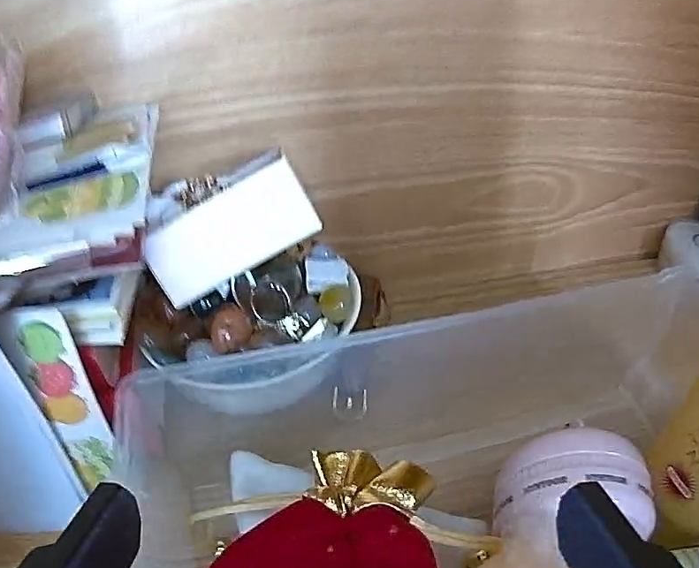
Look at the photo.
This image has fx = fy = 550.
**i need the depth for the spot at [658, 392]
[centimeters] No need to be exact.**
25

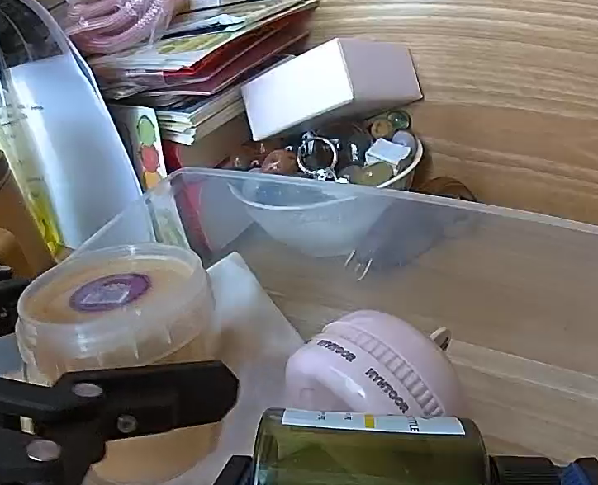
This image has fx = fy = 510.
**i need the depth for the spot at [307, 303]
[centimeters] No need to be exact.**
27

